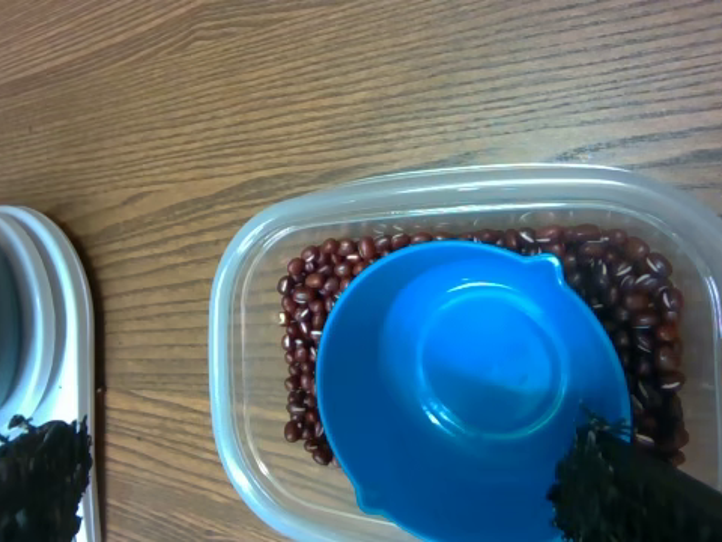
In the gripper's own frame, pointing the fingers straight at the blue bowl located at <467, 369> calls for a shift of 4.7 cm right and 3.2 cm down.
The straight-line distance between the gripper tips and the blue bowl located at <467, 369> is 9.1 cm.
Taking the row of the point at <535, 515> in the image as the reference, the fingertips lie above it.
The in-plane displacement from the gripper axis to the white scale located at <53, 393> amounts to 16.8 cm left and 11.7 cm down.
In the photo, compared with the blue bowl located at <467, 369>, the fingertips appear lower.
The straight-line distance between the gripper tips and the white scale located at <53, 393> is 26.0 cm.
